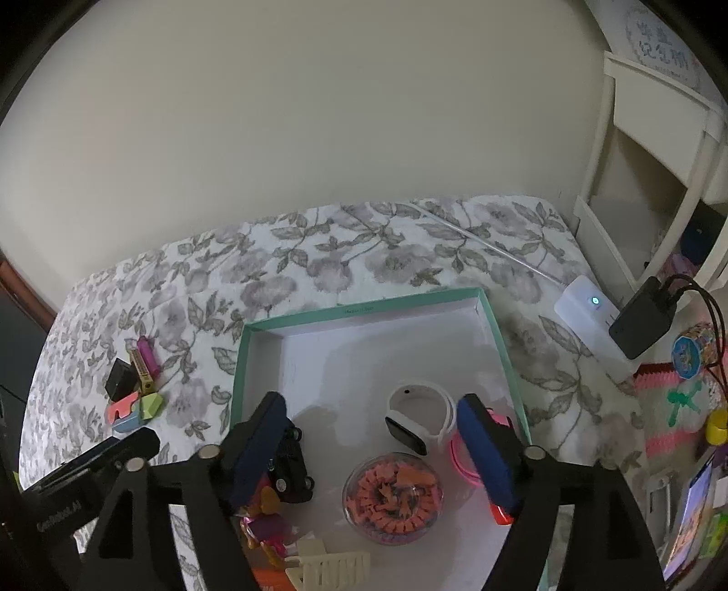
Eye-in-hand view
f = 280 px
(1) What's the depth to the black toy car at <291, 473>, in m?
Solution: 0.180 meters
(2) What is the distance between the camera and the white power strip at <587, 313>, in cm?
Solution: 21.0 centimeters
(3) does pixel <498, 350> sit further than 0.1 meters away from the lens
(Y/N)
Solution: Y
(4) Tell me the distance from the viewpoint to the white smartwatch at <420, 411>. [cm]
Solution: 21.7 centimeters
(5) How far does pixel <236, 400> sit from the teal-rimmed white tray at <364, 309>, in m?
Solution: 0.142 meters
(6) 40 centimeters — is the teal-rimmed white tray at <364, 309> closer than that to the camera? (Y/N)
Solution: Y
